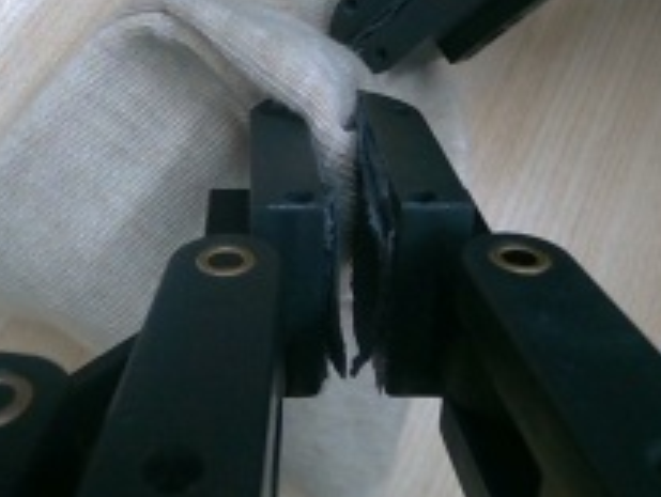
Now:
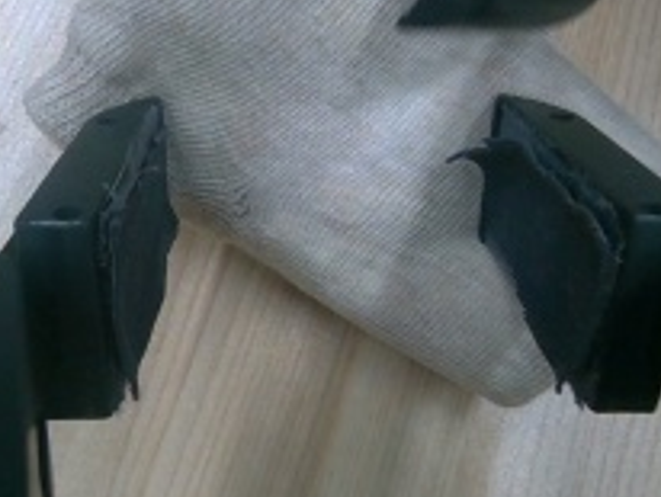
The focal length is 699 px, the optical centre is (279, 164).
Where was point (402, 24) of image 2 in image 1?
moved
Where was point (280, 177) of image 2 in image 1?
hidden
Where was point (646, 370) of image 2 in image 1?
on the gripper
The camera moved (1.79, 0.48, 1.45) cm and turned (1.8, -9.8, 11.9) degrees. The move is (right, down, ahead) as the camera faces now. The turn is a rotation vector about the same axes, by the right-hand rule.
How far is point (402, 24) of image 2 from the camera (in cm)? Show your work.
Same point in image 1: it moved, so can't triangulate
Estimated depth ≈ 9.3 cm
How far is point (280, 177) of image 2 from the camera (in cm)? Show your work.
Same point in image 1: hidden, so can't triangulate
Estimated depth ≈ 9.5 cm
